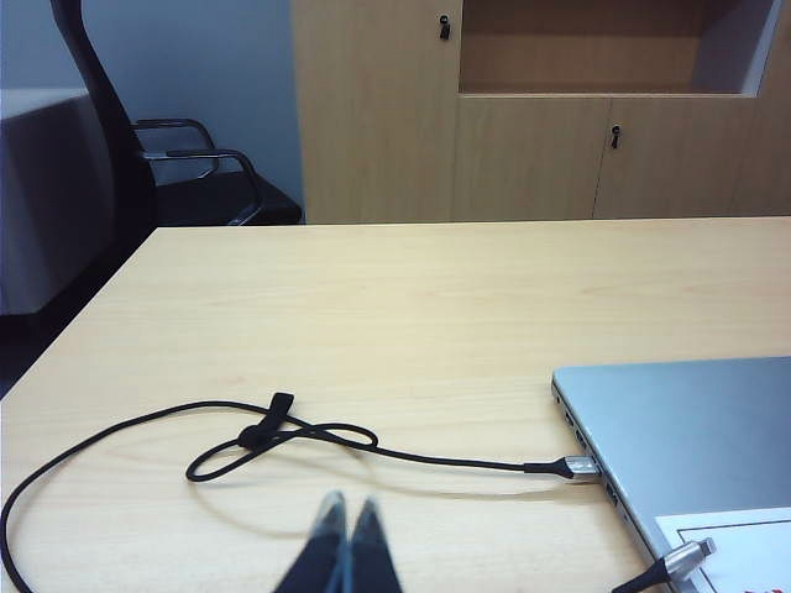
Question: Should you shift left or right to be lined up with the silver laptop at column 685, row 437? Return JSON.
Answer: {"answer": "right"}

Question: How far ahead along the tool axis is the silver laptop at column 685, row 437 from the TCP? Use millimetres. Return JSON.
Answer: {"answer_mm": 185}

